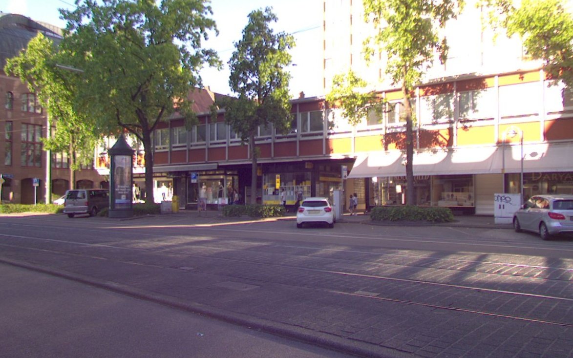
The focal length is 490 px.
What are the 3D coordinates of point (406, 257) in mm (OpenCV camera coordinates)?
(2568, 1644, 10478)

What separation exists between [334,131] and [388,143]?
417 centimetres

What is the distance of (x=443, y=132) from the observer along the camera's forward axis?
28.6 m

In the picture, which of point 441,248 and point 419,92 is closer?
point 441,248

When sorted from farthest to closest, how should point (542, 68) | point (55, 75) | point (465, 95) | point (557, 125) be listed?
point (55, 75)
point (465, 95)
point (557, 125)
point (542, 68)

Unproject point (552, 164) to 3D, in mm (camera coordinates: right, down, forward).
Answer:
(13242, -713, 24396)

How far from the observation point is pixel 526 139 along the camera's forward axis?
25.9m

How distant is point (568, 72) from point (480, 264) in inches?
582

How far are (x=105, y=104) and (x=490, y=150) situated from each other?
23.6 metres

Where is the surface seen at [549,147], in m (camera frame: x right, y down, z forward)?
(13.55, -1.60, 25.26)

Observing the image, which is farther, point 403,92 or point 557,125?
point 403,92

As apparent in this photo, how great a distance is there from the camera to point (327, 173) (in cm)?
3701

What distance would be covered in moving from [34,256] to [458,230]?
55.1ft

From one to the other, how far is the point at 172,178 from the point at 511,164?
92.5ft

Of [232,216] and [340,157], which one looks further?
[340,157]

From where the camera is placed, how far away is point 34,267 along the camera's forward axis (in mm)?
9097

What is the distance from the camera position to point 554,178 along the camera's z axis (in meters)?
26.8

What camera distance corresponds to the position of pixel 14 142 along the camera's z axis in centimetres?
5978

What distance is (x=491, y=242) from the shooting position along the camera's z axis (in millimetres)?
16634

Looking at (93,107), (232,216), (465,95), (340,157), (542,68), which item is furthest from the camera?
(93,107)

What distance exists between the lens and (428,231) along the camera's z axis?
69.7ft

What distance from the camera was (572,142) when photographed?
81.0ft

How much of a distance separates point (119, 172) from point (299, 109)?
511 inches
